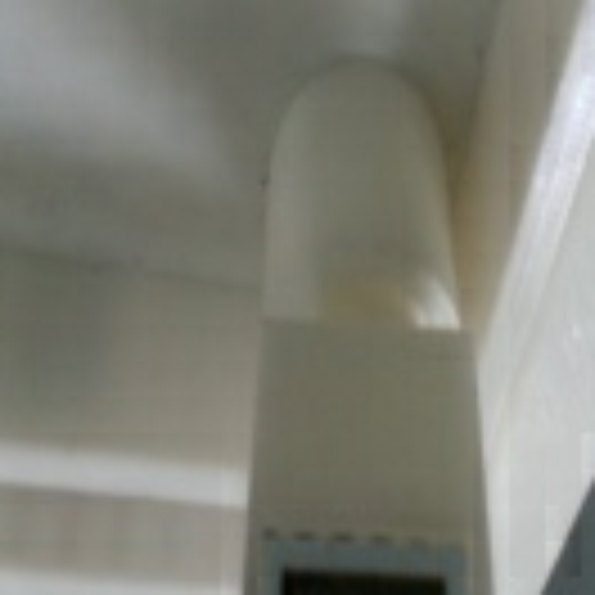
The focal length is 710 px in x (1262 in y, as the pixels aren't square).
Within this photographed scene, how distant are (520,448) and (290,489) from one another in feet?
0.180

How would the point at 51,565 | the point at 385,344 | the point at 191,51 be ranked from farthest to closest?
1. the point at 51,565
2. the point at 191,51
3. the point at 385,344

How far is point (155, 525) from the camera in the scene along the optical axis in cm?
13.9

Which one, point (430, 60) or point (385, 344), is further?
point (430, 60)

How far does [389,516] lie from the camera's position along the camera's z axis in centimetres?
8.2

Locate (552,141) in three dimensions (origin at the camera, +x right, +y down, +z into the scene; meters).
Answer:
(0.033, -0.011, 0.092)

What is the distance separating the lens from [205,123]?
0.118 m

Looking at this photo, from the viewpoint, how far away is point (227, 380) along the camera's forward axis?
0.125 m

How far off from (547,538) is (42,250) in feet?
0.320

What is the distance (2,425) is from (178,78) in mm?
42

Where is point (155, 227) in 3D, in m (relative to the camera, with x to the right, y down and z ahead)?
(-0.025, -0.007, 0.127)

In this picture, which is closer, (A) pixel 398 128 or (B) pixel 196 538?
(A) pixel 398 128

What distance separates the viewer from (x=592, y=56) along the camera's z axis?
87 millimetres

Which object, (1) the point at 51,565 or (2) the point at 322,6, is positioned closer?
(2) the point at 322,6

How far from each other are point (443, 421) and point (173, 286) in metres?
0.061

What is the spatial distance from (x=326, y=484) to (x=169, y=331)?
0.171ft

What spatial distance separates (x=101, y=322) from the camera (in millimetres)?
126

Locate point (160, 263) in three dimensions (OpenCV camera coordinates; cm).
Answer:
(-2.5, -0.3, 13.0)

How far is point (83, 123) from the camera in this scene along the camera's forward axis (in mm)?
118

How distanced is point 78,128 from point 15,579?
0.052 m

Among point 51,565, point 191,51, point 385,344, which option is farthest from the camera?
point 51,565

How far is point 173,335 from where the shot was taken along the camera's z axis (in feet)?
0.418

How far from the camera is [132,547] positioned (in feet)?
0.454
